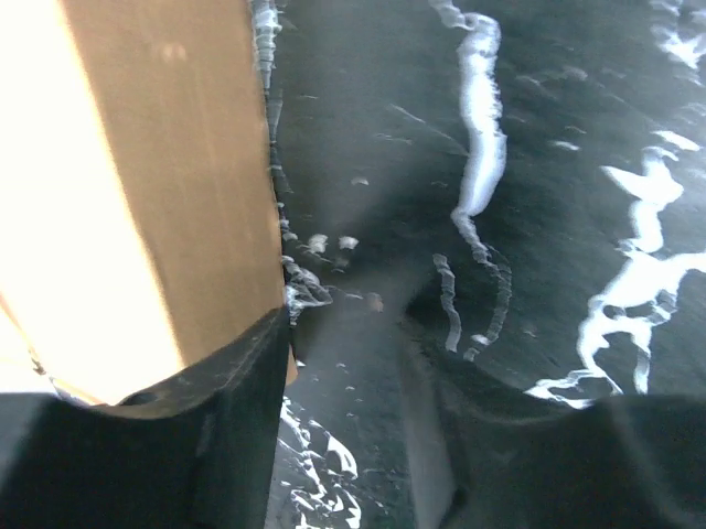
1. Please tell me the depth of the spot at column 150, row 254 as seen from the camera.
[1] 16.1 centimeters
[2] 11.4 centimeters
2
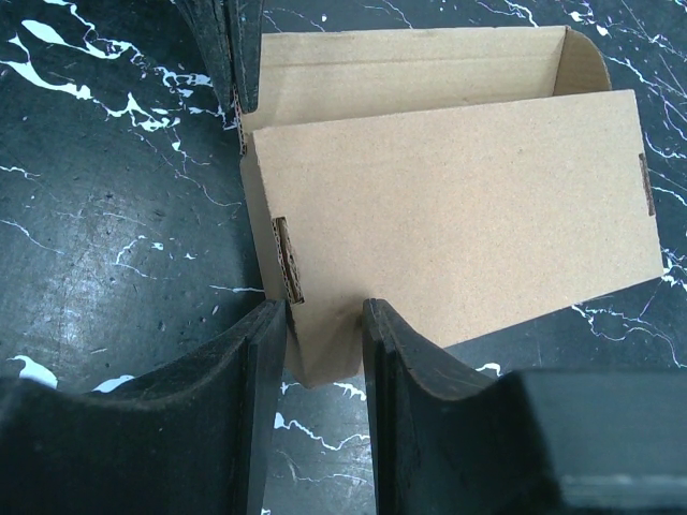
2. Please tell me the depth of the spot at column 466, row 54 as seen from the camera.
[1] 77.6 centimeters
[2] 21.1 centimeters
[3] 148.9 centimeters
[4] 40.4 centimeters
2
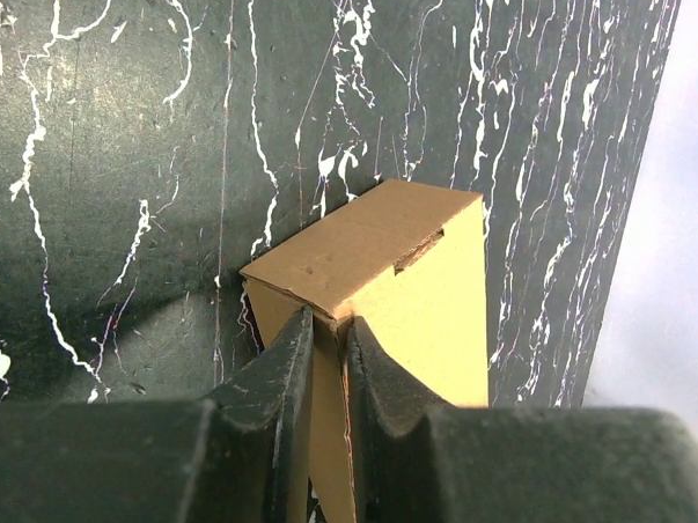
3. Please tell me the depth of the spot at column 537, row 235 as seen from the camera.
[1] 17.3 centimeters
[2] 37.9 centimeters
2
